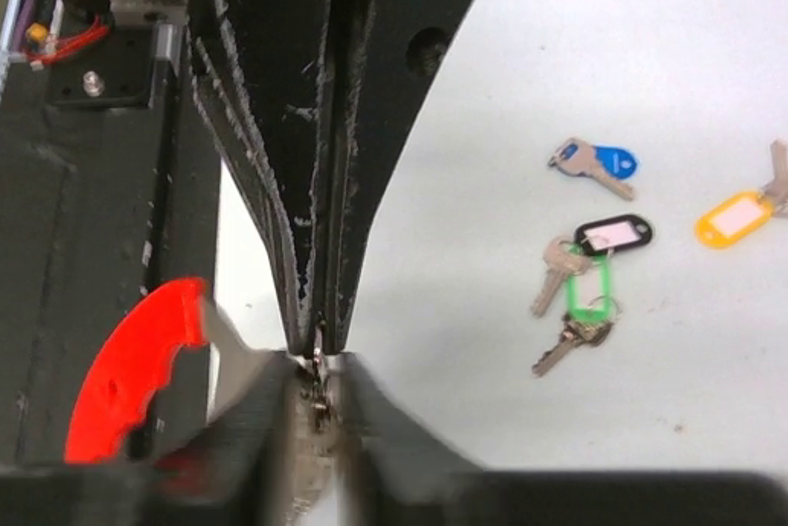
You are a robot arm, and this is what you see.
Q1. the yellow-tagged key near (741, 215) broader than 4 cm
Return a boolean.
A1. False

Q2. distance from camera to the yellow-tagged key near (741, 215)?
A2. Roughly 34.3 cm.

